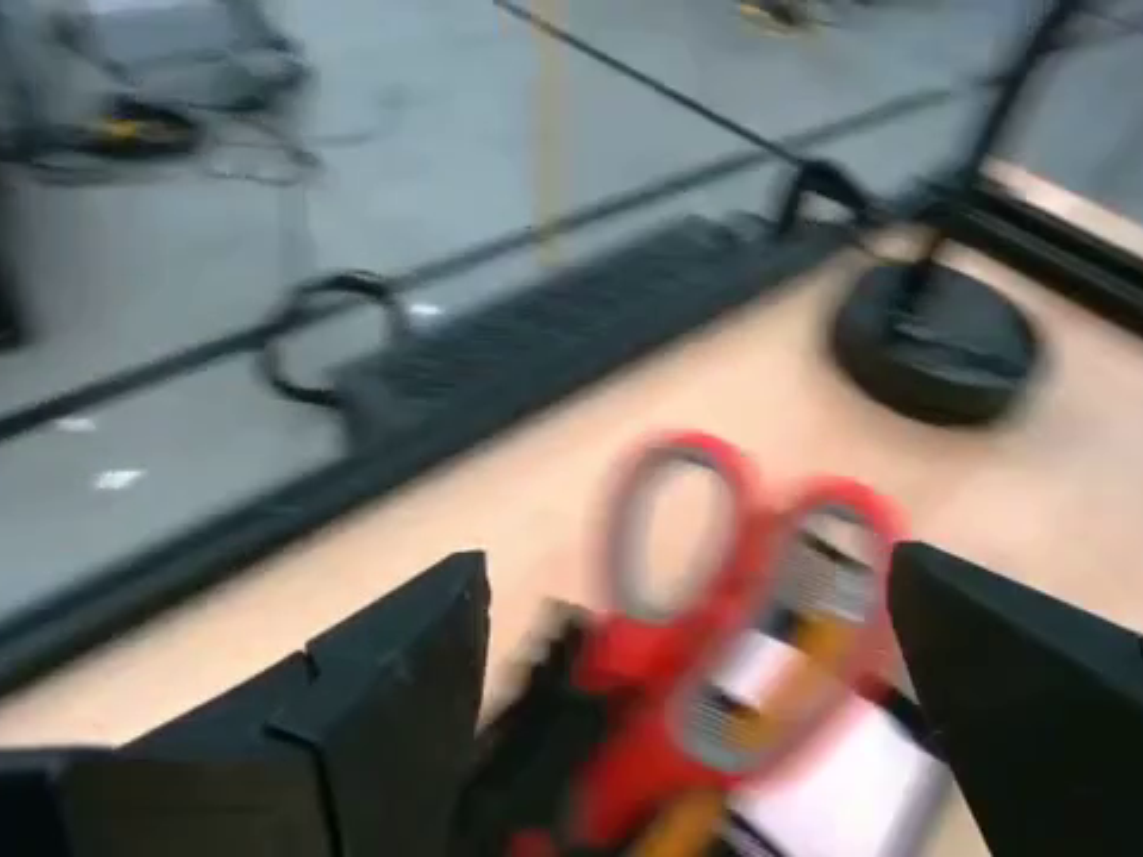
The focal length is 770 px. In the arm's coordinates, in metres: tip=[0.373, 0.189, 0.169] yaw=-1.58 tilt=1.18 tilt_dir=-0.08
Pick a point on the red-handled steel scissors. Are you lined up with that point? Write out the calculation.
Red-handled steel scissors: pixel (689, 746)
Where the gripper would land, going straight down: (592, 817)
Offset right in the picture ≈ 0.018 m
Offset up in the picture ≈ 0.009 m
Picture right, in the arm's axes = (cos(yaw), sin(yaw)) = (cos(-1.58), sin(-1.58)) = (-0.009, -1.000)
Picture up, in the arm's axes = (-sin(yaw), cos(yaw)) = (1.000, -0.009)
Move = offset right · picture right + offset up · picture up = 0.018 · (-0.009, -1.000) + 0.009 · (1.000, -0.009) = (0.009, -0.018) m
Target = tip + move = (0.373, 0.189) + (0.009, -0.018) = (0.382, 0.171) m
Distance to move = √(0.009² + (-0.018)²) = 0.02012 m
Lined up (within 0.02 m)? 0.02012 ≥ 0.02, so no
